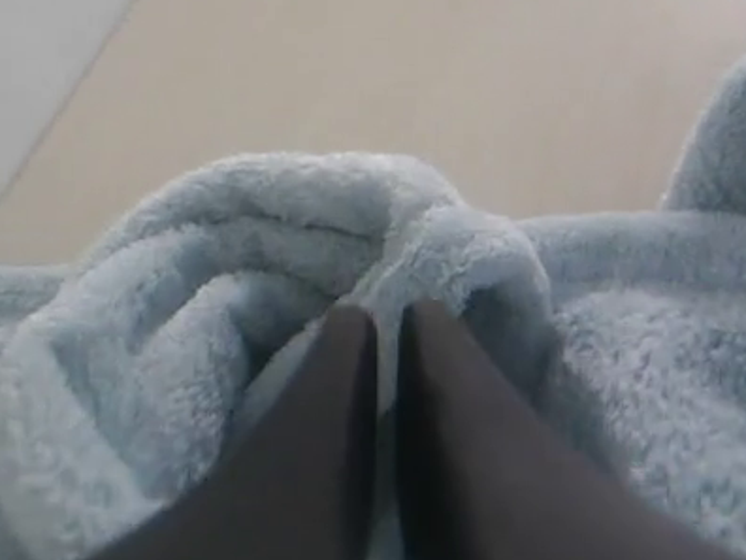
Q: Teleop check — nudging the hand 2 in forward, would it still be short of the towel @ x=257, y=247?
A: Yep.
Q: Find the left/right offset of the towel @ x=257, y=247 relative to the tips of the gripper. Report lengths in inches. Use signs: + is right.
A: -1.1
